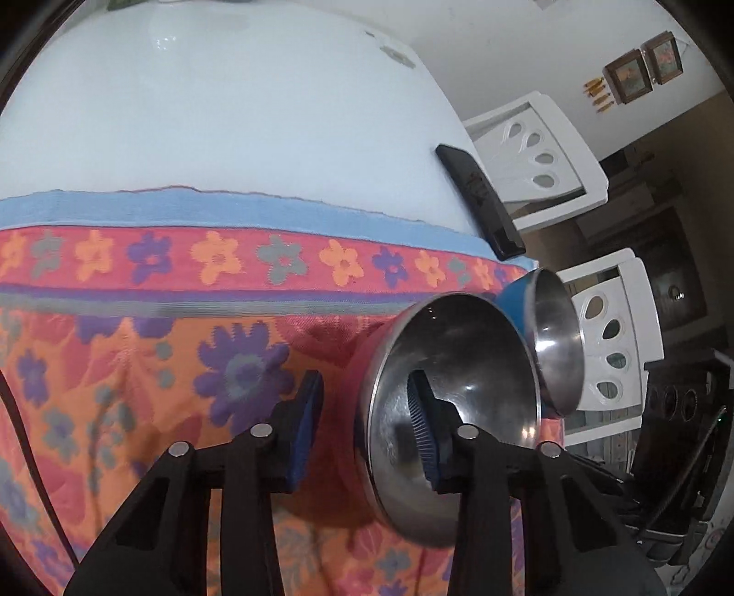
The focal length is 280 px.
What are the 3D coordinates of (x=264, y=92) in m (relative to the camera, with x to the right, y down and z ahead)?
(-0.090, -0.193, 0.189)

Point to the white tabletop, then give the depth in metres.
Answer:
(239, 106), 0.171 metres

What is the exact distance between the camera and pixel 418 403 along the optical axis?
0.323 ft

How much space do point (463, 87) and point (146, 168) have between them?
0.844 m

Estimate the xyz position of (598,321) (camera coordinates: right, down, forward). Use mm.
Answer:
(474, 31, 423)

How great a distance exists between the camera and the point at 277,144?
0.178m

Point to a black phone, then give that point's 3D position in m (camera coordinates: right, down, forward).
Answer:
(480, 202), at (0.131, -0.118, 0.285)

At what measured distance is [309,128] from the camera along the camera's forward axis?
0.659 ft

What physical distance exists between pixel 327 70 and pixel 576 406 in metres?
0.434

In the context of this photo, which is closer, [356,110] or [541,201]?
[356,110]

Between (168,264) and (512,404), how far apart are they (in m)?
0.204

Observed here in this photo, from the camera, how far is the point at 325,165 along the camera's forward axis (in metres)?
0.195

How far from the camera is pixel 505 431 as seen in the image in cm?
14.0

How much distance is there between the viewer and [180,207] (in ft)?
0.417

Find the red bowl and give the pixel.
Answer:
(452, 394)

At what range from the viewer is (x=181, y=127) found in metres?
0.140

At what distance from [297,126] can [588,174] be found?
0.571 meters

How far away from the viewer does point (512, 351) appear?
0.144m

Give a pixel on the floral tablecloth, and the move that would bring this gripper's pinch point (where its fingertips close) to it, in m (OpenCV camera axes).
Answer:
(138, 349), offset (-0.104, -0.015, -0.032)

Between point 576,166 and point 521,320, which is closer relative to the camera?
point 521,320
